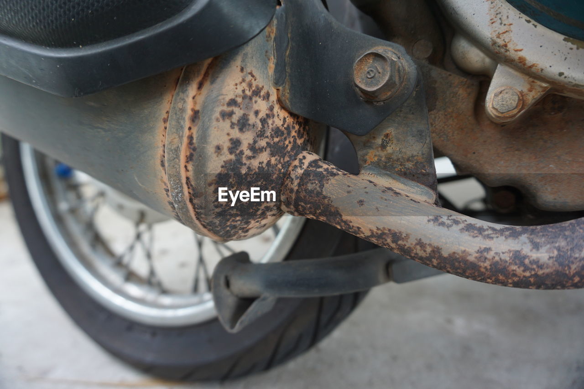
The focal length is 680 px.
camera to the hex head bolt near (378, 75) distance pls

29.5 cm.

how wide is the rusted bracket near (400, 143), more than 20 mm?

Yes.

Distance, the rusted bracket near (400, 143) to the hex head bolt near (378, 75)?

3.8 cm.

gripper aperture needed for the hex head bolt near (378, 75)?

2.2 cm.

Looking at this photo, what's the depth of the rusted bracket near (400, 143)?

31.7 cm.

